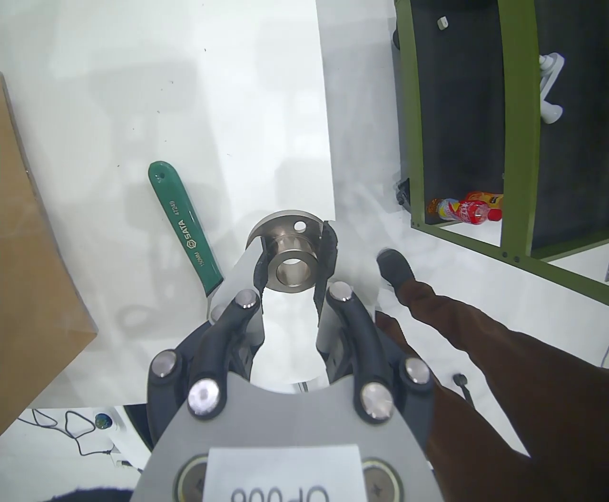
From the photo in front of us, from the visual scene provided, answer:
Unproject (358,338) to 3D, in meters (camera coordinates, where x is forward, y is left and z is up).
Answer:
(0.073, -0.021, -0.031)

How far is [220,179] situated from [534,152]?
48.7 centimetres

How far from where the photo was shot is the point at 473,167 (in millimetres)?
677

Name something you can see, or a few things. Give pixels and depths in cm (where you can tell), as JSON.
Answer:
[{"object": "green-handled wrench", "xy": [186, 229], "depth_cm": 18.3}, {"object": "metal flanged bushing", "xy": [289, 268], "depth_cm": 13.6}, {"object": "red bottle", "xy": [469, 208], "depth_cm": 57.4}, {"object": "green-framed cart", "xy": [504, 124]}]

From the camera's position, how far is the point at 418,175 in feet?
2.184

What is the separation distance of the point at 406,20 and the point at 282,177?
27.99 inches

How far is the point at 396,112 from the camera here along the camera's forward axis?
2.432 ft

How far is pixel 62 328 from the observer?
0.181 meters

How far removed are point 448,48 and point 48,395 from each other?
106.4cm

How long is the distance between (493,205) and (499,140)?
9.76 inches

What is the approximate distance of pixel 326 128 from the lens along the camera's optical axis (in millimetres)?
174

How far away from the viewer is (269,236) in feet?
0.427

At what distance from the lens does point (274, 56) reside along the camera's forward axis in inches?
6.20

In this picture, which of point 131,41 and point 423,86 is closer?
point 131,41

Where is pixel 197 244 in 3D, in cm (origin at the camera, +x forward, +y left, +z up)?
(18.7, 8.0, 0.0)

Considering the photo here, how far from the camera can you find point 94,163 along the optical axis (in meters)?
0.171

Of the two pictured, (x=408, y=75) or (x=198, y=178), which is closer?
(x=198, y=178)

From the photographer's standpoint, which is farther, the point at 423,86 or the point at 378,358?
the point at 423,86
